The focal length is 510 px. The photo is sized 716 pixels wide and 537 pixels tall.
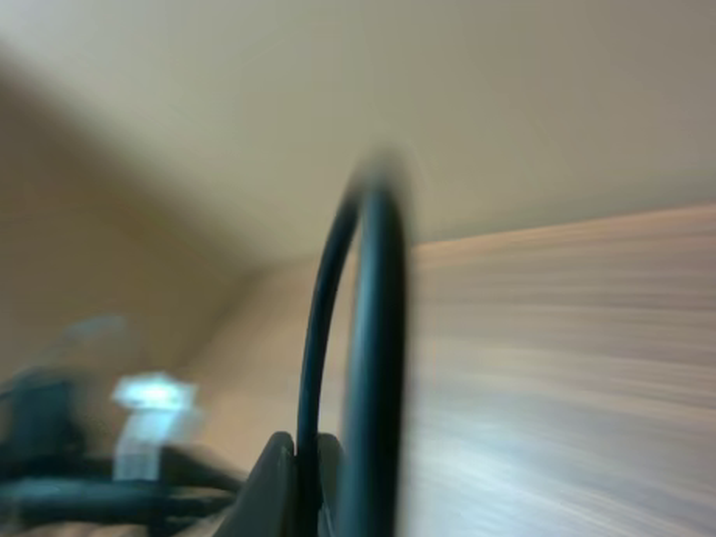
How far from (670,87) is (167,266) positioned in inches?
35.86

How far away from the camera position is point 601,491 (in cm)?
30.3

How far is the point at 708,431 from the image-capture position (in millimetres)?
289

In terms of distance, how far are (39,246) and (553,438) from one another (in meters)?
0.938

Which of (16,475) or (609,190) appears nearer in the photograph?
(16,475)

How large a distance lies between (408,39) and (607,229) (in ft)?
0.751

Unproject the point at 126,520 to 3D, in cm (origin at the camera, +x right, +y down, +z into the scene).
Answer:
(-18.6, 20.4, 38.7)

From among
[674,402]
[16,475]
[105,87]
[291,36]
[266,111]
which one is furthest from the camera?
[105,87]

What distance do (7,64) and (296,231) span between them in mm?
640

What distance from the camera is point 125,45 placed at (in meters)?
0.642

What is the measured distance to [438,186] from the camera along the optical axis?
1.818 feet

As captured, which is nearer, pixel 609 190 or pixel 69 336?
pixel 609 190

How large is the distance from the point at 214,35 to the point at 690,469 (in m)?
0.555

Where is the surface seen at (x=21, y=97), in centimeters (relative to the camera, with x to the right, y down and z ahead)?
(-64.5, -32.9, 90.0)

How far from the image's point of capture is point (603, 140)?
1.358ft

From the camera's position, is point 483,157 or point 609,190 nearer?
point 609,190

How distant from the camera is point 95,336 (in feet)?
3.098

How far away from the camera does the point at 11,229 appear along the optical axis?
0.884 m

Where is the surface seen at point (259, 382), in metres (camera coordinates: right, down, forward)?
(-0.140, 0.160, 0.699)

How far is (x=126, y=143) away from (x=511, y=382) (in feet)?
2.639

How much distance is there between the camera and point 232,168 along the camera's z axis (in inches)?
30.21

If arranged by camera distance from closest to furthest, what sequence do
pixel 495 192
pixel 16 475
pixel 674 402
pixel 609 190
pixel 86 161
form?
1. pixel 674 402
2. pixel 16 475
3. pixel 609 190
4. pixel 495 192
5. pixel 86 161

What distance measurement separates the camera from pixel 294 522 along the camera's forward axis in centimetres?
7.1
